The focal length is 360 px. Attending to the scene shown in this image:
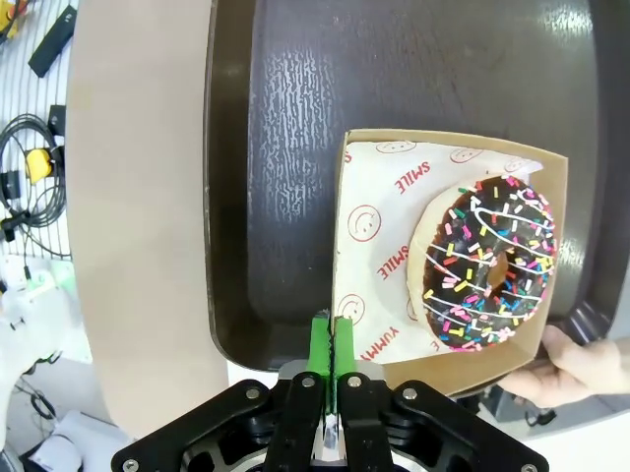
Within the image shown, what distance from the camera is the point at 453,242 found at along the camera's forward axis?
17.8 cm

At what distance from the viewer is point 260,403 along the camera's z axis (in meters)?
0.094

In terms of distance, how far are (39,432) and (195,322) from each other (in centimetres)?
246.1

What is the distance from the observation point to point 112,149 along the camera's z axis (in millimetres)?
406

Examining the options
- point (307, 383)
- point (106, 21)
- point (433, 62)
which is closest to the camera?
point (307, 383)

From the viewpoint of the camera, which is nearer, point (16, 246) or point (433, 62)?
point (433, 62)

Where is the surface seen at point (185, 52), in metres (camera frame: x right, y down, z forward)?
(-0.166, -0.236, 0.376)

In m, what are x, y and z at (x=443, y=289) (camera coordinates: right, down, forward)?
(0.066, 0.025, 0.183)

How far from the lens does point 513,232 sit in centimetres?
18.0

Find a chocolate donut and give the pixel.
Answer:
(489, 270)

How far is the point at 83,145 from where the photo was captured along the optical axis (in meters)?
0.403

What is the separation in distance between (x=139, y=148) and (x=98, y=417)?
194.8 cm

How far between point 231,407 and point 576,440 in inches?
33.90

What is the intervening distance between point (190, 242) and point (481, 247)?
0.362m

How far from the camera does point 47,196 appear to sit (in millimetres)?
560

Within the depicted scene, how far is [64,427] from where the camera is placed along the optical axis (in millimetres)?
1448

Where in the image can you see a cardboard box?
[453,143]

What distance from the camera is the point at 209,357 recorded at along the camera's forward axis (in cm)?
48.2

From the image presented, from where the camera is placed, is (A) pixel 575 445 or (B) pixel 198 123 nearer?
(B) pixel 198 123
